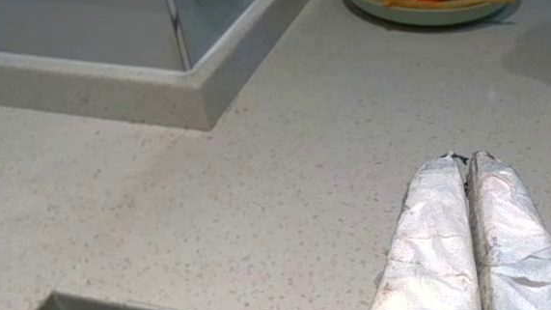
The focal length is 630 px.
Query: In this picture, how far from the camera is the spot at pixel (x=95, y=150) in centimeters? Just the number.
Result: 51.4
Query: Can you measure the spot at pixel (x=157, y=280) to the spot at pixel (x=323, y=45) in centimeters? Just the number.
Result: 30.5
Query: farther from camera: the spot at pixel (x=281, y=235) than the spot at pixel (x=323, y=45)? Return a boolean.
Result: False
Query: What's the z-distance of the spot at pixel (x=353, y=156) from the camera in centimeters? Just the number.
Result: 47.0
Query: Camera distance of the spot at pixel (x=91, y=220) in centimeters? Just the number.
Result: 45.0
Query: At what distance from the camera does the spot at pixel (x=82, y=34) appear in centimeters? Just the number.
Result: 51.9
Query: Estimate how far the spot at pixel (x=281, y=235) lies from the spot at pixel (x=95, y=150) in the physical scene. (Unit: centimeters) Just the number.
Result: 17.9
